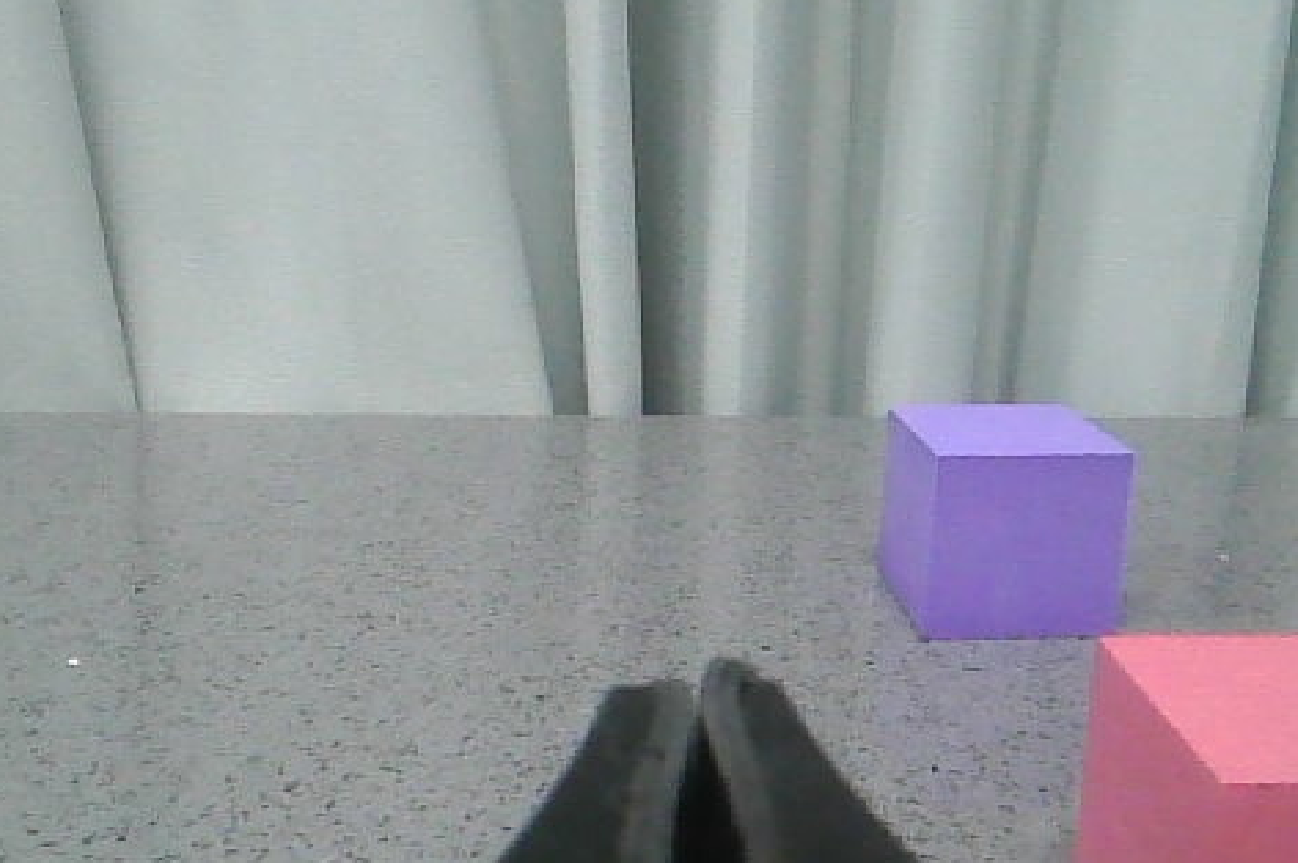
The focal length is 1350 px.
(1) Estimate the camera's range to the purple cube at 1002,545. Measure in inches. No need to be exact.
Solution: 16 inches.
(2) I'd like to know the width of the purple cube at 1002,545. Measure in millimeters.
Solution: roughly 79 millimeters
